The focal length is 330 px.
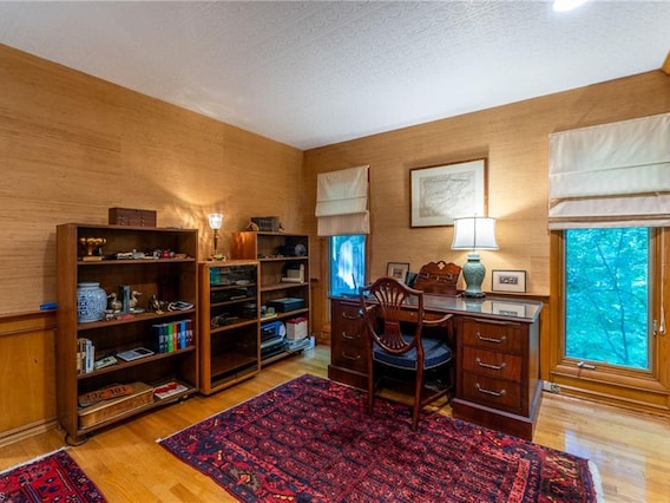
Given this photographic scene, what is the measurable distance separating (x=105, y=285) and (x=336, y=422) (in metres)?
2.04

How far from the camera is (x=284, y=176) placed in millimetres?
4210

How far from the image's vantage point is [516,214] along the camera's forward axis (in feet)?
9.83

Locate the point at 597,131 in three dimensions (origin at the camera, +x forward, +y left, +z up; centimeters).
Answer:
(261, -206, 94)

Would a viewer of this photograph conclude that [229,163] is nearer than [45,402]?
No

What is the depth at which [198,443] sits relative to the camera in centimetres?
210

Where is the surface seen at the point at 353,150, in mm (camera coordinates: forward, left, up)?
(4002, -218, 1220)

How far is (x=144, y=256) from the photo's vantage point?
2.53 m

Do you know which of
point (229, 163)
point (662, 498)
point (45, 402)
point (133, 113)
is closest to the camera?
point (662, 498)

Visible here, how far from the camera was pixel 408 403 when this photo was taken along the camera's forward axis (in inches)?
104

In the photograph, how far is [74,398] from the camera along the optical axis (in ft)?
6.88

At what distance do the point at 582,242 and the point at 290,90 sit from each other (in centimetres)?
275

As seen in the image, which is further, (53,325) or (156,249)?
(156,249)

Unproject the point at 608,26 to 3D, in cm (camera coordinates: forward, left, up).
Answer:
(198, -162, 133)

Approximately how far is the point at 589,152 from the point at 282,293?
332 centimetres

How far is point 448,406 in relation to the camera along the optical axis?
101 inches

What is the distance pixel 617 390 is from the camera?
102 inches

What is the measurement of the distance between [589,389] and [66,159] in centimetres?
440

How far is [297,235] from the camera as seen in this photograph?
3905 mm

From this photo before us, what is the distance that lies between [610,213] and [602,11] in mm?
1418

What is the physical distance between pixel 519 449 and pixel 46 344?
3.20m

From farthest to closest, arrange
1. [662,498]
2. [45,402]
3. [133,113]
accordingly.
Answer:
[133,113], [45,402], [662,498]

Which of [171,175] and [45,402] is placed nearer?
[45,402]
